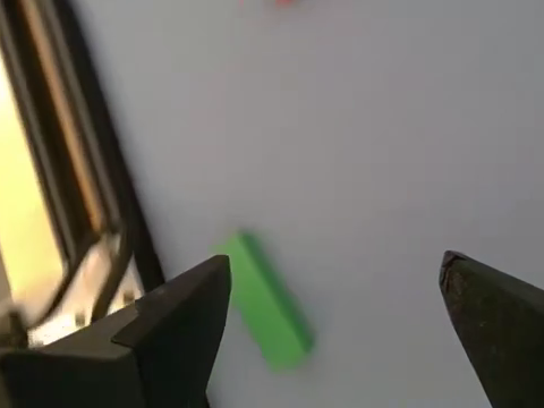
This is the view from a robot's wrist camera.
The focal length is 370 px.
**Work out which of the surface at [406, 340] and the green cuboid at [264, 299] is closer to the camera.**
surface at [406, 340]

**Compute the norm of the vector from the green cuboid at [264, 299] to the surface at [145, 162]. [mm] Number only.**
117

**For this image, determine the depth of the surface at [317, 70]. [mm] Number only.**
186

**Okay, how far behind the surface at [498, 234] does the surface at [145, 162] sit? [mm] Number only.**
89

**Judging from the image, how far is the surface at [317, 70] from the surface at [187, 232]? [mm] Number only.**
121

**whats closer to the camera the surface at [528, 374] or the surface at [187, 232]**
surface at [528, 374]

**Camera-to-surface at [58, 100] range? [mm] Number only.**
257

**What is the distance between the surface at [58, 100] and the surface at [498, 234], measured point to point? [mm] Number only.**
276

